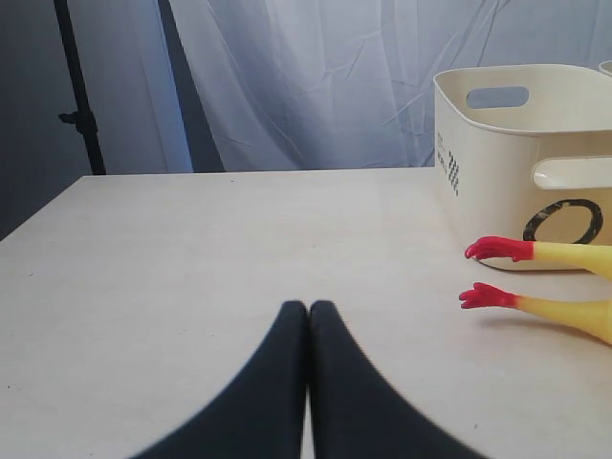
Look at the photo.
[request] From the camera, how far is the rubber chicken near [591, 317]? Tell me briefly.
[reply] 13.7in from the camera.
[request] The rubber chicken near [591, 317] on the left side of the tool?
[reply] No
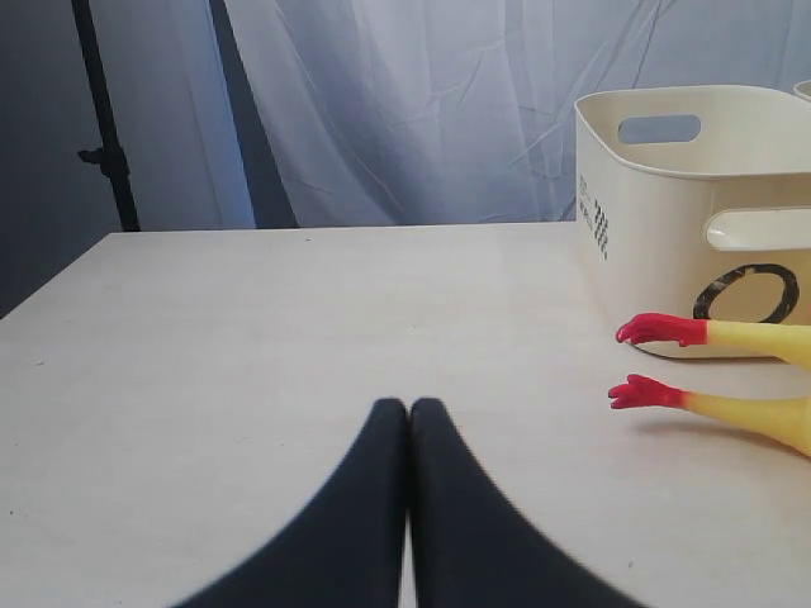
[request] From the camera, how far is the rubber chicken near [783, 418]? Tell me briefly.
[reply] 13.7in from the camera.
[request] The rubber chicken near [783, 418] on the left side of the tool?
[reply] No
